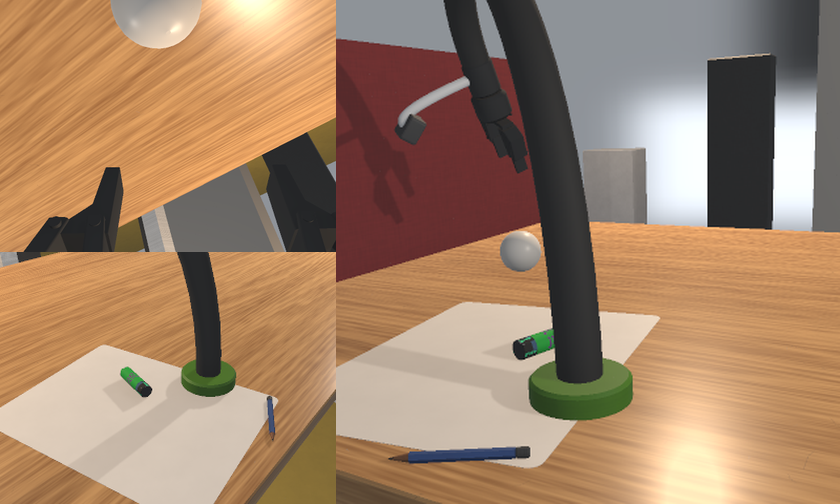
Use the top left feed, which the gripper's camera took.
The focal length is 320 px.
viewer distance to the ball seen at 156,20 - 20.9 cm
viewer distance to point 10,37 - 26.7 cm
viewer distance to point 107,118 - 40.0 cm
